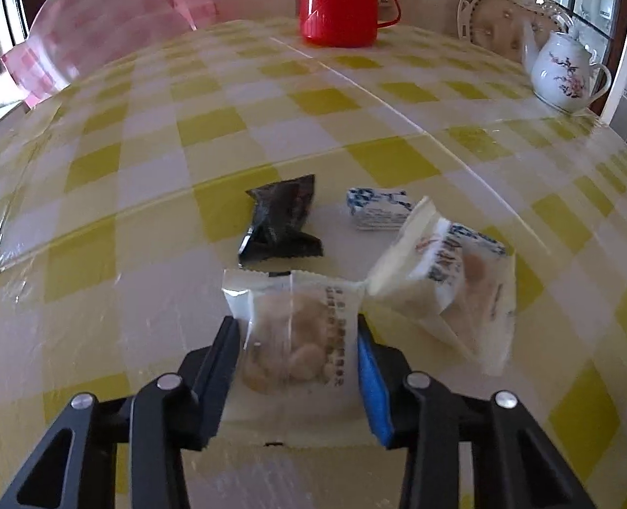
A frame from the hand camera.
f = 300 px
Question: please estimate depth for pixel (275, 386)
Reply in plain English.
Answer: 10.1 cm, roughly.

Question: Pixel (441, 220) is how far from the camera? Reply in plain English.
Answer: It's 13.7 cm away.

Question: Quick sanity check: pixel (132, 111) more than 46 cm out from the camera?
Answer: no

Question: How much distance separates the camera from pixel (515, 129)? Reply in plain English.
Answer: It's 27.8 cm away.

